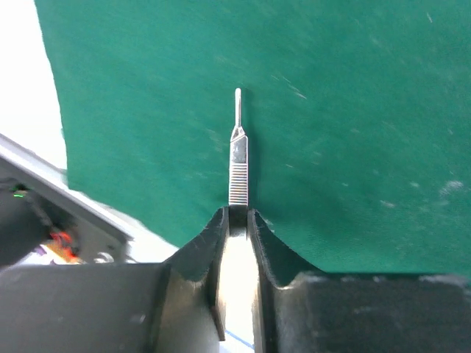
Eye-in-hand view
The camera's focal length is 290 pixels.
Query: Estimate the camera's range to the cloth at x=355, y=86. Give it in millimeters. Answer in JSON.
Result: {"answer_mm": 111}
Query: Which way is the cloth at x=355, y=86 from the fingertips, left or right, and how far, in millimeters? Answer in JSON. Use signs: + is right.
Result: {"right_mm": 46}
